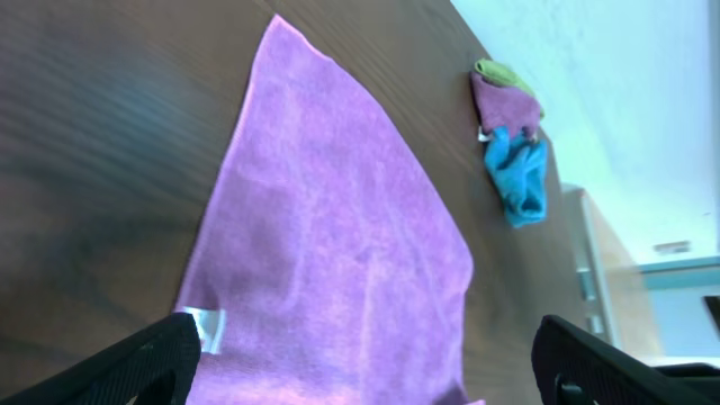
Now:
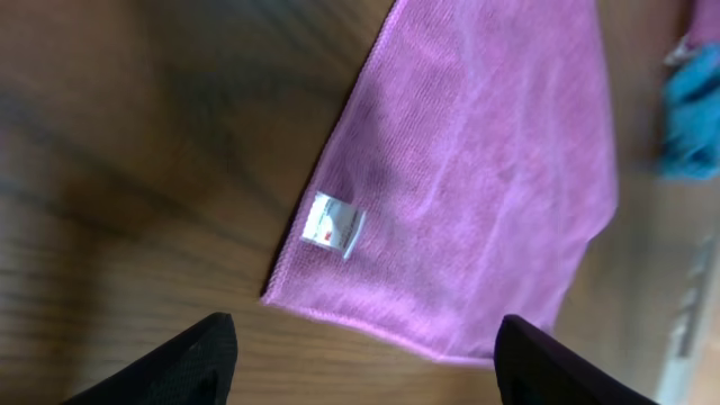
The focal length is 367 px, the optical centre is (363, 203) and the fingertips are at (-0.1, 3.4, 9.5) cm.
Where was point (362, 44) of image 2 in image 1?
[204, 186]
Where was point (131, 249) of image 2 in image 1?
out of view
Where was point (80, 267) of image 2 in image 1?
out of view
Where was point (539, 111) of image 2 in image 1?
[376, 202]
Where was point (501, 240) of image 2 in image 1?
[378, 312]
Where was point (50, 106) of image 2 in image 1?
out of view
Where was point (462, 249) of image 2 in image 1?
[341, 328]
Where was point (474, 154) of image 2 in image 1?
[327, 247]
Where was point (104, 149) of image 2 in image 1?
out of view
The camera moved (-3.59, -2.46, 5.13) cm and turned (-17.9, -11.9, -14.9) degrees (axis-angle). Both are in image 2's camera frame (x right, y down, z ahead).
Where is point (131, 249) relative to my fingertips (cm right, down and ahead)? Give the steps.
Same point in image 1: out of view, so can't triangulate
Depth by eye ≈ 12.3 cm
Right of the camera = (x − centre x) × depth / focal length = (131 − 363) × 12.3 / 367 = -7.8 cm
Down from the camera = (y − centre y) × depth / focal length = (249 − 203) × 12.3 / 367 = 1.5 cm
From the fingertips = (right, down, depth) − fingertips = (-7.8, 1.5, 12.3) − (-0.1, 3.4, 9.5) = (-7.7, -1.9, 2.8) cm
Between the fingers? no
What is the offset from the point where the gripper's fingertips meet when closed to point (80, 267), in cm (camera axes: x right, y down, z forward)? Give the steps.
Same point in image 1: out of view, so can't triangulate
Depth by eye ≈ 11.5 cm
Right of the camera = (x − centre x) × depth / focal length = (80 − 363) × 11.5 / 367 = -8.9 cm
Down from the camera = (y − centre y) × depth / focal length = (267 − 203) × 11.5 / 367 = 2.0 cm
From the fingertips = (right, down, depth) − fingertips = (-8.9, 2.0, 11.5) − (-0.1, 3.4, 9.5) = (-8.8, -1.4, 2.0) cm
Between the fingers? no
